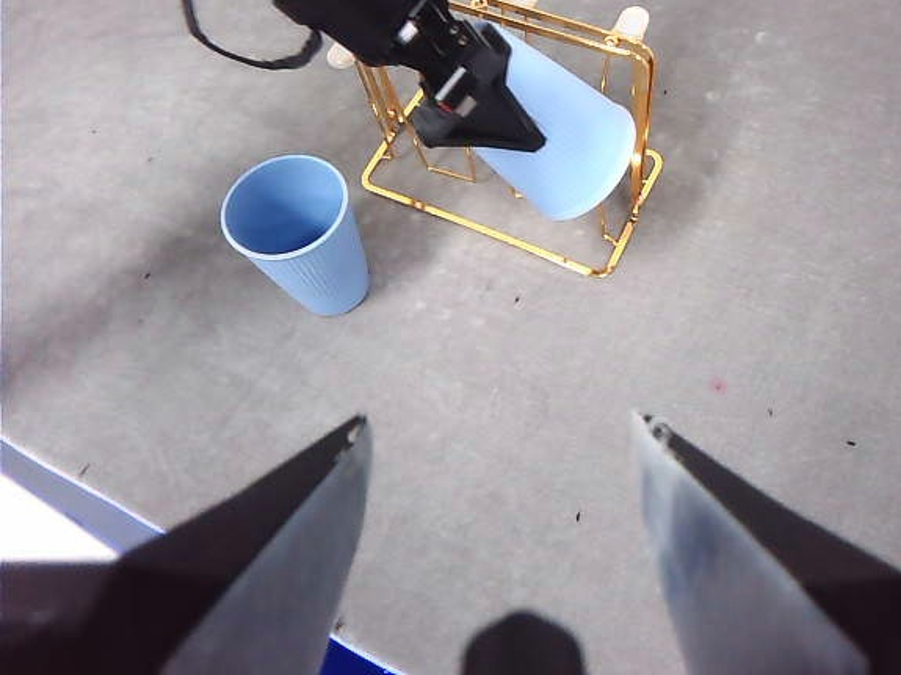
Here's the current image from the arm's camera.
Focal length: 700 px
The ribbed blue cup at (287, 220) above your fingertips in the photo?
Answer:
Yes.
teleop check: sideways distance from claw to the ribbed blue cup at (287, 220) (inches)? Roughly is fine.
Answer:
7 inches left, more or less.
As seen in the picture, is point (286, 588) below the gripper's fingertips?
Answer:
Yes.
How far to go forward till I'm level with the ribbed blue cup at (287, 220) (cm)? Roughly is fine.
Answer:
About 40 centimeters.
